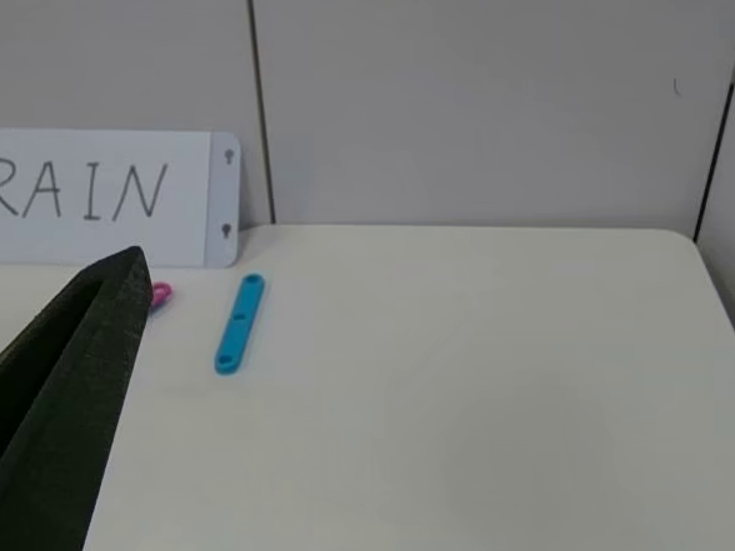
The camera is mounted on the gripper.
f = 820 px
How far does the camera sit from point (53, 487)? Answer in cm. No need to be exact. About 9 cm.
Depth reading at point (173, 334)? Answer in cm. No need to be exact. About 64 cm.
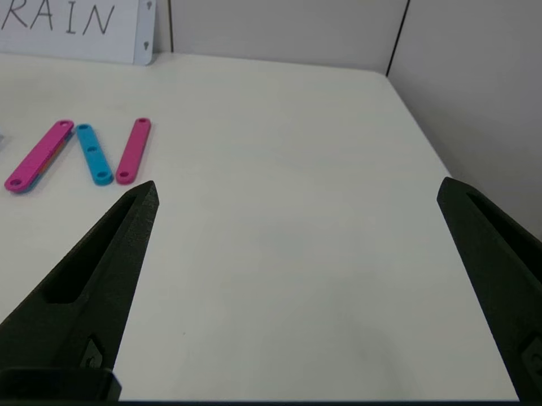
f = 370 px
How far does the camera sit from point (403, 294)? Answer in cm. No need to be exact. About 28 cm.
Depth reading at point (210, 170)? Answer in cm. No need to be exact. About 39 cm.
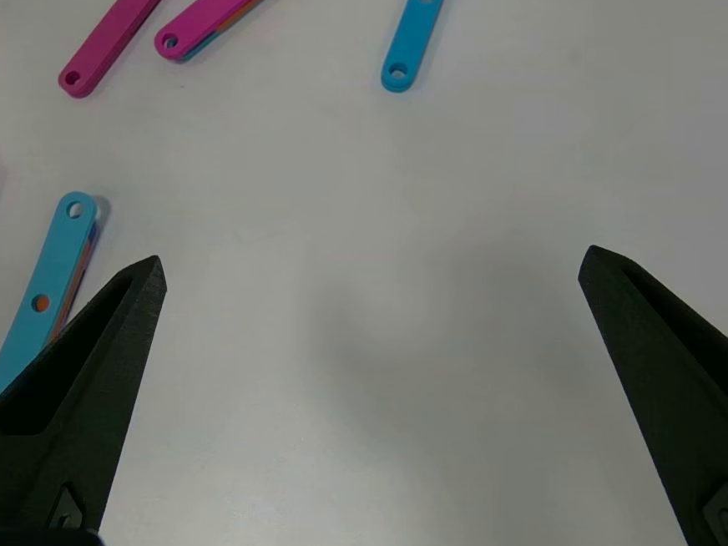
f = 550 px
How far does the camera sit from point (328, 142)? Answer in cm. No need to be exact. About 29 cm.
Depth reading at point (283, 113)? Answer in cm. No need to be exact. About 30 cm.
